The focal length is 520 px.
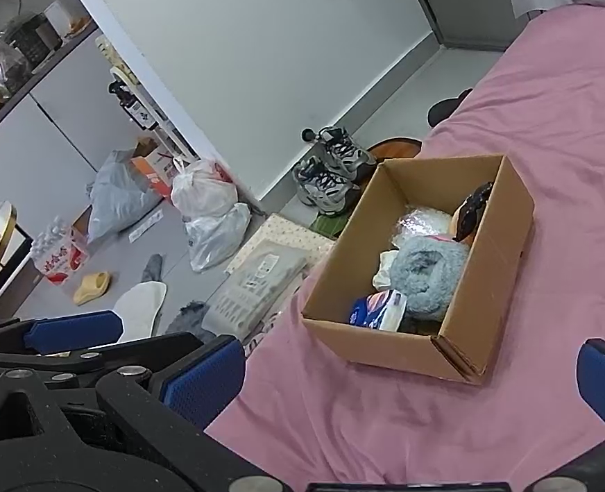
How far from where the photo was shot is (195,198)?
1.579 metres

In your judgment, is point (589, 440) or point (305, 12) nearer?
point (589, 440)

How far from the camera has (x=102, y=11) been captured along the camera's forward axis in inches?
50.02

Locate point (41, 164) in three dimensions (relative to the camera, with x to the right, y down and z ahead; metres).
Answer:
(-1.333, -0.380, 2.356)

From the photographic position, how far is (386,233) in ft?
1.854

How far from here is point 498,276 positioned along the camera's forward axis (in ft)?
1.431

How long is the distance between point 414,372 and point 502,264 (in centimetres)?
12.9

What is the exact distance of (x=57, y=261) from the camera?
2.296m

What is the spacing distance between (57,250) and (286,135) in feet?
4.459

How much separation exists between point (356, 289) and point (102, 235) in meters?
1.971

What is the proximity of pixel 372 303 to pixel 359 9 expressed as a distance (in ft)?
4.640

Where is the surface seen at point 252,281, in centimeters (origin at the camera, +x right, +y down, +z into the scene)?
(-13.6, 9.5, 140.0)

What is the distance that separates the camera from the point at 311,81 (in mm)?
1627

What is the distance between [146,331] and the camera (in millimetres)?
1653

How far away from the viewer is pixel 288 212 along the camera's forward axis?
164.2 centimetres

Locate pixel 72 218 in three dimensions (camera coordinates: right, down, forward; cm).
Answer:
(-121.7, -12.6, 252.8)

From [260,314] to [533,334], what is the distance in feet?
3.051

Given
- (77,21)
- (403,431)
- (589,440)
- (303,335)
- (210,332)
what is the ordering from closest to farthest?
(589,440) → (403,431) → (303,335) → (210,332) → (77,21)

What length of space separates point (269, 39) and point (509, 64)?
3.187ft

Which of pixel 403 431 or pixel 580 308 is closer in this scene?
pixel 580 308

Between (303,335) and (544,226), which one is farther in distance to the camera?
(303,335)

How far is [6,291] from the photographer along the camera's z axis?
267.8 centimetres

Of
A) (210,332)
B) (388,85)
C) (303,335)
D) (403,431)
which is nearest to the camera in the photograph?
(403,431)
